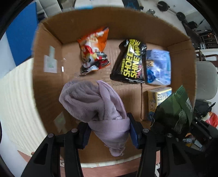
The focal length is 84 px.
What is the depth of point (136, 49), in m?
0.182
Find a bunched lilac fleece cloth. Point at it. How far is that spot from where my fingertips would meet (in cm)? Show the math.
Where the fingertips would meet: at (109, 115), depth ≈ 13.1 cm
Bunched lilac fleece cloth: at (93, 104), depth ≈ 7.5 cm
Forward = object depth - fingertip depth = 7.5 - 13.1 = -5.6 cm
Right of the fingertips ≈ -1.4 cm
Down from the fingertips ≈ -2.4 cm
Distance = √(forward² + right² + down²) = √((-5.6)² + (-1.4)² + (-2.4)²) = 6.3 cm
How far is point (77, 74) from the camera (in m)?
0.186
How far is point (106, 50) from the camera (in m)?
0.187
